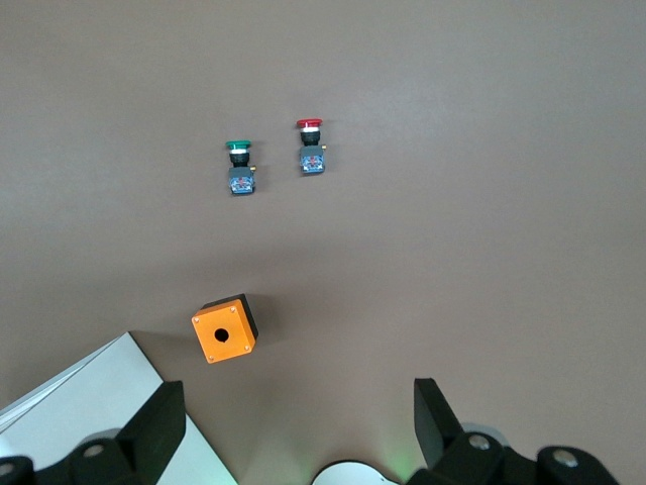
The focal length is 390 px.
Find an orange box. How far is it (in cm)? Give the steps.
Position in the image: (225, 325)
Edges: (198, 338), (252, 320)
Apparent size = √((252 - 198)² + (338 - 320)²) = 57 px
Real size ≈ 8.4 cm
Distance = focal length × real size / apparent size = 390 × 8.4 / 57 = 57.5 cm
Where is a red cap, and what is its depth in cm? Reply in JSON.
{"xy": [310, 121], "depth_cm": 57.0}
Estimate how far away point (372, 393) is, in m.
0.68
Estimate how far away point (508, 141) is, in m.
0.59
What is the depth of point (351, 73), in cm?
57.7
